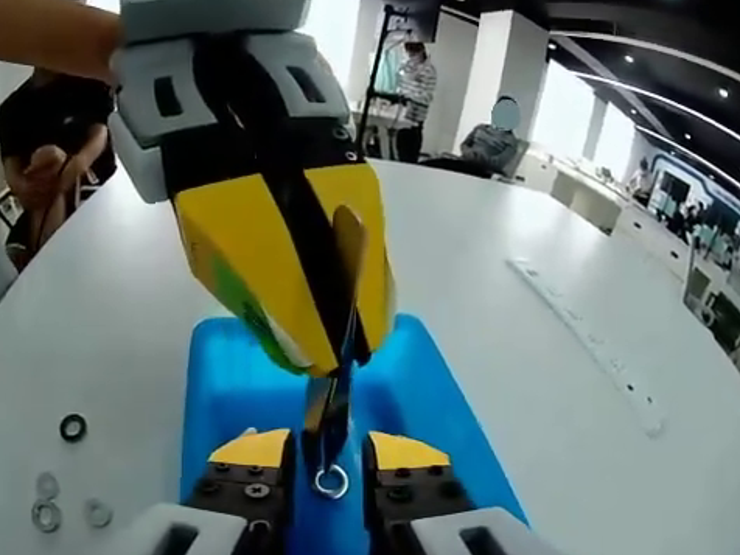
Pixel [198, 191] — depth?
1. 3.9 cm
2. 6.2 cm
2. 6.2 cm

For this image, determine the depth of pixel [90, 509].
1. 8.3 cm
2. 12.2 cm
1. 8.3 cm

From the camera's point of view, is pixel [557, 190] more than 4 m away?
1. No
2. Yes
1. No

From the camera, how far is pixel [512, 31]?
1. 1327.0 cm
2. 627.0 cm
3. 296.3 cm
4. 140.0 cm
3. 296.3 cm

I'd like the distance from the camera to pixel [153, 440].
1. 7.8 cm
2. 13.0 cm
2. 13.0 cm

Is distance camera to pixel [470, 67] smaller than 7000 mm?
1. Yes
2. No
1. Yes

